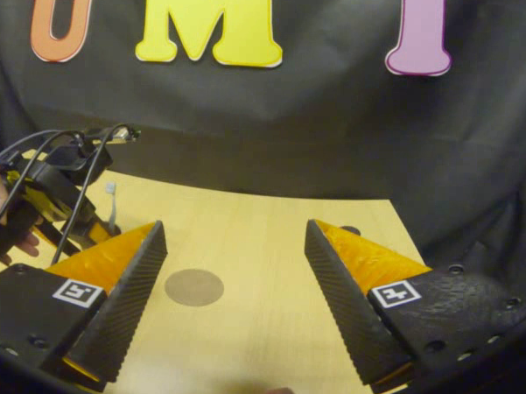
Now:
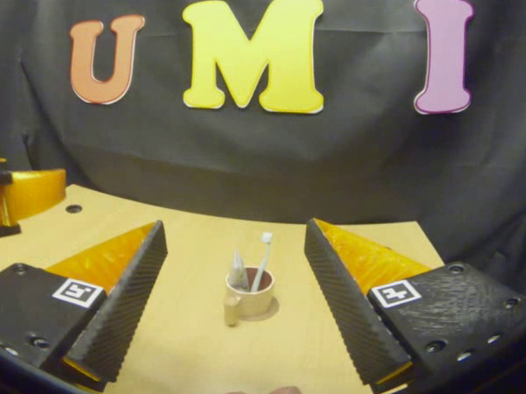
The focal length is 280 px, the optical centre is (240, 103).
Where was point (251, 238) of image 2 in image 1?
[207, 209]
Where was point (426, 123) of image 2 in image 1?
[399, 86]
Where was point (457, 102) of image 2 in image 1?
[435, 65]
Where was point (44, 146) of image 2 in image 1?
[5, 109]
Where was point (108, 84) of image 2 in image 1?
[65, 41]
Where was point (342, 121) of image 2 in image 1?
[303, 77]
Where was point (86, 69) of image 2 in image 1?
[45, 27]
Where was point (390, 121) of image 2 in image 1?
[358, 80]
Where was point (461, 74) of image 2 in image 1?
[440, 34]
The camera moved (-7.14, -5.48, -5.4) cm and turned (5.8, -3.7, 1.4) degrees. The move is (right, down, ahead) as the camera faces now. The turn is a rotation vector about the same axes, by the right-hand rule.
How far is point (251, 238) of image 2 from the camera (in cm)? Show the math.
Match in image 1: (207, 209)
Lens distortion: too large to triangulate
Estimated depth ≈ 61.4 cm
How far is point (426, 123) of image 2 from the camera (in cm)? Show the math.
Match in image 1: (399, 86)
Lens distortion: too large to triangulate
Estimated depth ≈ 56.3 cm
